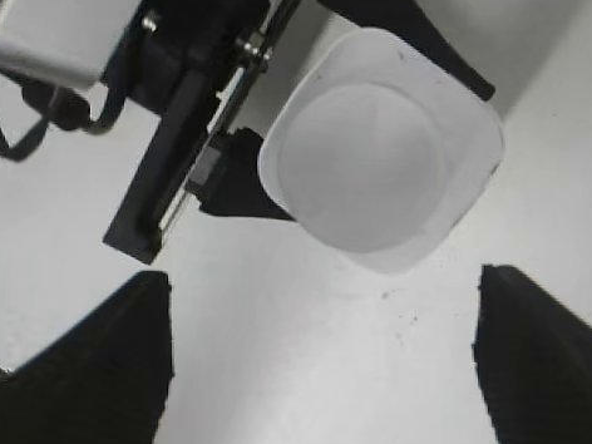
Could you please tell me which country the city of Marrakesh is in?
Marrakesh is in Morocco.
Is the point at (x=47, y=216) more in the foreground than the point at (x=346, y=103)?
no
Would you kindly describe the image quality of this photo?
Slightly blurry, with muted colours
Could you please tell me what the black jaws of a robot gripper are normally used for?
Gripping and holding objects
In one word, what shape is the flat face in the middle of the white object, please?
Round
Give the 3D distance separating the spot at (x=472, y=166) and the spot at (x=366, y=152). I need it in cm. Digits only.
3.7
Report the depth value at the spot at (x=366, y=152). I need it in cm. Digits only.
14.4
